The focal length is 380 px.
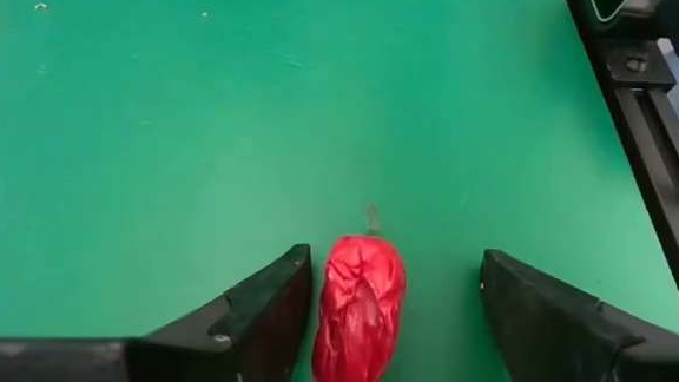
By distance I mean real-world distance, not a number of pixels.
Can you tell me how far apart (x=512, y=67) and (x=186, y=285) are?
5.49 inches

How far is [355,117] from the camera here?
0.135 meters

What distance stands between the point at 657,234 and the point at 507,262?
64 mm

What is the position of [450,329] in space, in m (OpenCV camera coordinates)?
(0.030, 0.037, 0.100)

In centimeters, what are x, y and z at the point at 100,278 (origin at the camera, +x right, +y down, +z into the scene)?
(-6.6, 2.5, 10.7)

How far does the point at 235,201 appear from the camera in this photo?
0.119 m

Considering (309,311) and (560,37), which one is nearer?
(309,311)

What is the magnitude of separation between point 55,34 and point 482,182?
6.82 inches

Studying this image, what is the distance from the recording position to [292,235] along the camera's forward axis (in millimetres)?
113

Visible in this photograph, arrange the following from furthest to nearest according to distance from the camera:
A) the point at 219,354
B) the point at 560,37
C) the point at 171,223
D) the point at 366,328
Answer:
the point at 560,37 → the point at 171,223 → the point at 366,328 → the point at 219,354

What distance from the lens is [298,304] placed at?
0.315ft

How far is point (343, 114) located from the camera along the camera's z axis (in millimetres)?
136

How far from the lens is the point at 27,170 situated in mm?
124

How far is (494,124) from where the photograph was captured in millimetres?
134

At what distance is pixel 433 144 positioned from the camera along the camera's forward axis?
0.426 feet

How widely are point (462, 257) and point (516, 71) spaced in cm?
8.3

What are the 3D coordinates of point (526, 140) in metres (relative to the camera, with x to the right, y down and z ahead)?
(0.065, -0.017, 0.131)

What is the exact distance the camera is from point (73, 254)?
110mm

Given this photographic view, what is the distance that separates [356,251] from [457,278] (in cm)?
3.3

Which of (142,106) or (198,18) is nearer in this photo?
(142,106)

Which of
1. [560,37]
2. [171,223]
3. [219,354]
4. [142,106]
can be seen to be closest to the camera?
[219,354]

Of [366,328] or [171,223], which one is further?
[171,223]

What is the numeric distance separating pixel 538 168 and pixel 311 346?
9.2 cm
